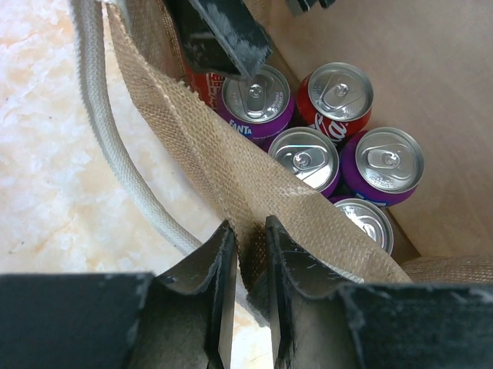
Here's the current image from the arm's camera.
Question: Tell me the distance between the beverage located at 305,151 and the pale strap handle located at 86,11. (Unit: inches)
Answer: 6.3 inches.

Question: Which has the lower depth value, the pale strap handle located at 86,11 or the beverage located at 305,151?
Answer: The pale strap handle.

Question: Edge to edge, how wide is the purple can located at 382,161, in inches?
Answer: 2.4 inches.

